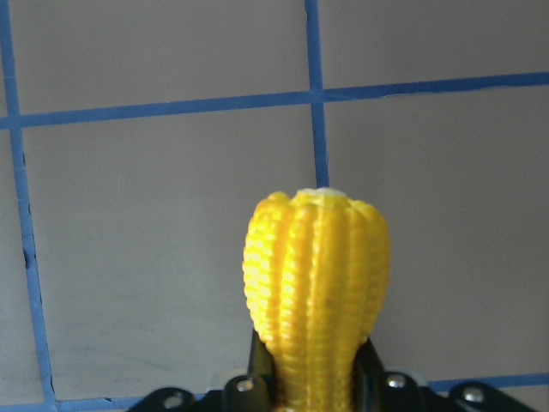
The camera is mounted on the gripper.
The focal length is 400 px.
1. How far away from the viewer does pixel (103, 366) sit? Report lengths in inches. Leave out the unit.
12.9
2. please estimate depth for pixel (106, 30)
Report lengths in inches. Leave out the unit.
11.9
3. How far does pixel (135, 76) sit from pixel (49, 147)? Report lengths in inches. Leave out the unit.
3.5
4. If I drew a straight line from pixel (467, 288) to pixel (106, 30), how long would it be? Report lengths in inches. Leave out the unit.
13.5
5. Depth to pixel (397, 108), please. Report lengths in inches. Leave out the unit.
11.9
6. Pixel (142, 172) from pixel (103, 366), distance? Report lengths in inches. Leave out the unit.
6.4
